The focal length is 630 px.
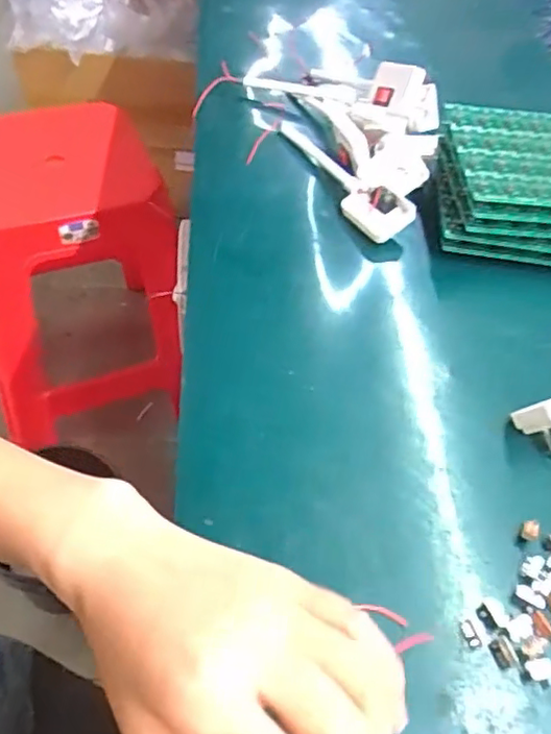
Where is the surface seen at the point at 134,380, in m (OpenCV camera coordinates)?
(-0.243, 0.022, 1.086)

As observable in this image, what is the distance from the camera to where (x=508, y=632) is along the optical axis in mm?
305

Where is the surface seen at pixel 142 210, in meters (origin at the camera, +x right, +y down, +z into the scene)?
(-0.187, -0.221, 0.887)

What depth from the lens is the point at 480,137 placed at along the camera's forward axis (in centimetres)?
49.5

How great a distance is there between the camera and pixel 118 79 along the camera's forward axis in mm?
1295

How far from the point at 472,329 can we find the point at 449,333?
18 millimetres

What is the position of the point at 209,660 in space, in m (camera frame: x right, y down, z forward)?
(-0.021, 0.092, 0.199)

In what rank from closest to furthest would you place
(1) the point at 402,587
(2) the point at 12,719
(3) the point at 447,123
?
(1) the point at 402,587, (2) the point at 12,719, (3) the point at 447,123

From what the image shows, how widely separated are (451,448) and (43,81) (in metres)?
1.384

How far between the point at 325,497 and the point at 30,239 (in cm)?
64.2

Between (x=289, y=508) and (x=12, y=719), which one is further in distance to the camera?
(x=12, y=719)

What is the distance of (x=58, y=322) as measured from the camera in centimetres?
140.1

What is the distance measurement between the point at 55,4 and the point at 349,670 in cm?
129.4

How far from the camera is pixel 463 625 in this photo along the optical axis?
0.307 m

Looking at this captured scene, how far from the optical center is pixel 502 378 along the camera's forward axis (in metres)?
0.417

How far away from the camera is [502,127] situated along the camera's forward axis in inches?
19.89

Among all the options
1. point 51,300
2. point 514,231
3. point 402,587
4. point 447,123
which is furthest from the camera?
point 51,300

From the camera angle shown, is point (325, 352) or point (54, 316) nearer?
point (325, 352)

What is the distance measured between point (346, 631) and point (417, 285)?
29.5 centimetres

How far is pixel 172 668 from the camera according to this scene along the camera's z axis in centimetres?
19.5

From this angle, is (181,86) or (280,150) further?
(181,86)

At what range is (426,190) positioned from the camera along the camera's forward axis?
0.510 meters

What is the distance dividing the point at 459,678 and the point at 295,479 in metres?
0.124
